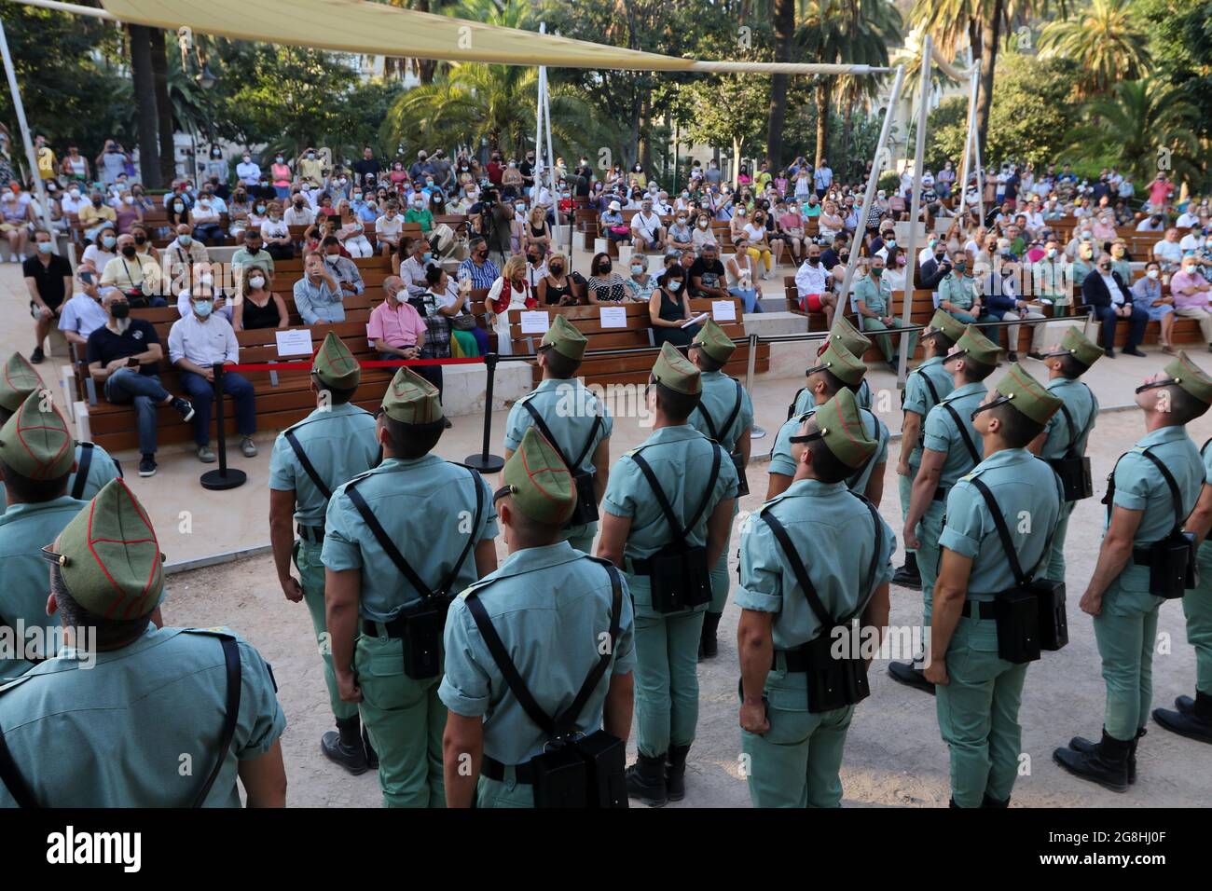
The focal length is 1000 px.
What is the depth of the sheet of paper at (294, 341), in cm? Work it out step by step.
Opposite edges: (275, 343), (312, 343)
Physical size ≈ 36.7 cm
Apparent size = 312 − 275 = 37 px
Distance = focal length × physical size ÷ apparent size = 1000 × 36.7 ÷ 37 = 991.9 cm
